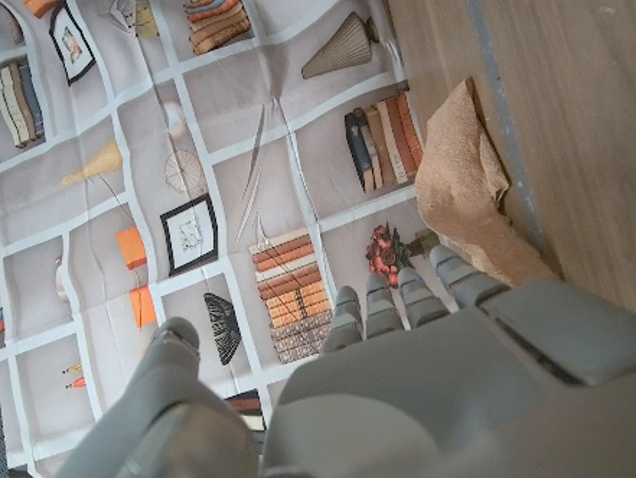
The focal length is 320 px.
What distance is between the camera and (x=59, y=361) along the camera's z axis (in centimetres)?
58.7

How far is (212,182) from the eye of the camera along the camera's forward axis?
1.844 ft

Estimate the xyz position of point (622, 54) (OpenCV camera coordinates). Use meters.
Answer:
(0.123, -0.068, 0.127)

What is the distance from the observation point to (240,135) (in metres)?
0.557

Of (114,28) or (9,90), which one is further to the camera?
(9,90)

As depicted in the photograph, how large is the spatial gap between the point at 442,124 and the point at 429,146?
0.020 metres

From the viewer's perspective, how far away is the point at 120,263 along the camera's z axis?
0.580 metres

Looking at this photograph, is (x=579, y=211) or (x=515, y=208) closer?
(x=579, y=211)

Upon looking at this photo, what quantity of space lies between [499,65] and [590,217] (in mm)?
116

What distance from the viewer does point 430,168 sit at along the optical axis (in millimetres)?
288

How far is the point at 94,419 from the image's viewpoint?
0.564m

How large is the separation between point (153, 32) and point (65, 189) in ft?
1.012

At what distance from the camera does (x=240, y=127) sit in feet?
1.828

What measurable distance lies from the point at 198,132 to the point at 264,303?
29.1 centimetres

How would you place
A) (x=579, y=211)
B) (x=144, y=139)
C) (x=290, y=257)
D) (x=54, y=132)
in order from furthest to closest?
(x=54, y=132), (x=144, y=139), (x=290, y=257), (x=579, y=211)

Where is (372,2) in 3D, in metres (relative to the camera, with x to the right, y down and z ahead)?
(0.088, -0.345, 0.520)

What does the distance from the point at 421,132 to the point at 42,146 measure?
703 millimetres

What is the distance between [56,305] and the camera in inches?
23.53

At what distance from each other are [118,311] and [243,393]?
0.259 meters

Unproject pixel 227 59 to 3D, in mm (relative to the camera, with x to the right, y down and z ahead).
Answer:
(-152, -277, 559)

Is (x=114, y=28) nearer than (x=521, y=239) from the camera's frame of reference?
No

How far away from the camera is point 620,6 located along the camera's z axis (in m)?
0.123

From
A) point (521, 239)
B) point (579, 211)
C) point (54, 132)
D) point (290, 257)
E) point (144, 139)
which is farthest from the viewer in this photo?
point (54, 132)
